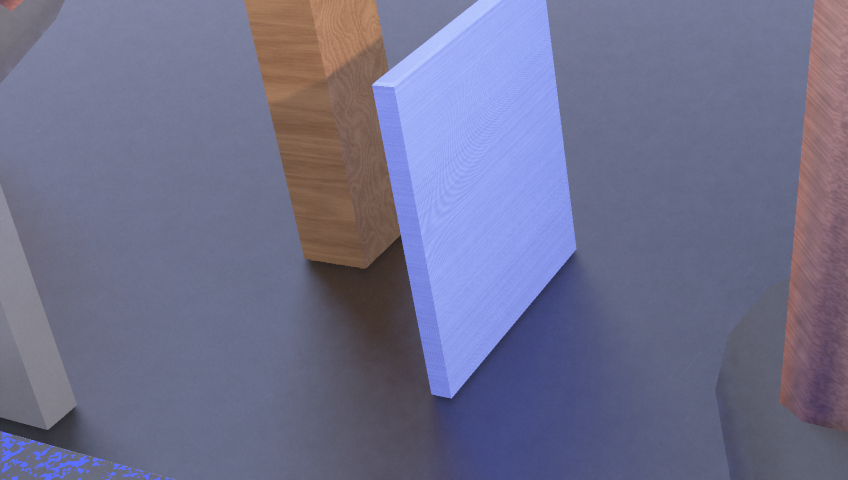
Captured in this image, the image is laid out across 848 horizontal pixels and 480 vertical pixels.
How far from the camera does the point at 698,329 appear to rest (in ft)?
6.933

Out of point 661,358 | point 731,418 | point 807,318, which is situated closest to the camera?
point 807,318

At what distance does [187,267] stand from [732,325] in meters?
1.010

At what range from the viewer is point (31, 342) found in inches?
82.61

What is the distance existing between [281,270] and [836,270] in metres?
2.180

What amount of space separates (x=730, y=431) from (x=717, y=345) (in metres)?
1.703

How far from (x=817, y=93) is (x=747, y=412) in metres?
0.106

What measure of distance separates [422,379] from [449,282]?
0.192 metres

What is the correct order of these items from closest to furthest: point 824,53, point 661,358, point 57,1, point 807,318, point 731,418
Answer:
1. point 824,53
2. point 807,318
3. point 57,1
4. point 731,418
5. point 661,358

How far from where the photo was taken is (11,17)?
1.081 ft

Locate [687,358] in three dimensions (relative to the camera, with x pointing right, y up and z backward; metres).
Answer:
(0.391, -0.176, -2.053)

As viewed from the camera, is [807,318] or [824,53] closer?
[824,53]

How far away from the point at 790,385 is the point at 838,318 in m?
0.036

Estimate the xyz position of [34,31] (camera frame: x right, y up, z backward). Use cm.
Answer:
(-10.2, 5.5, -36.3)

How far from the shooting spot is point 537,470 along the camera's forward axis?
74.16 inches

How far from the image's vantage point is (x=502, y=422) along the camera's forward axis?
1989 millimetres

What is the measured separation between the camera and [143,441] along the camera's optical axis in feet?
6.857

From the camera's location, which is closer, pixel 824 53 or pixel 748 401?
pixel 824 53

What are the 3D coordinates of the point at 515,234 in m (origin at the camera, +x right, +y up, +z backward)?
(0.143, 0.009, -2.166)

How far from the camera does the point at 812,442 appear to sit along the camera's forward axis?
35.0 cm

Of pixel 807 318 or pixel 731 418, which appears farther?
pixel 731 418

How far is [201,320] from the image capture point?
2.373 m

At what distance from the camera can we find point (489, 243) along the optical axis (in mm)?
2095
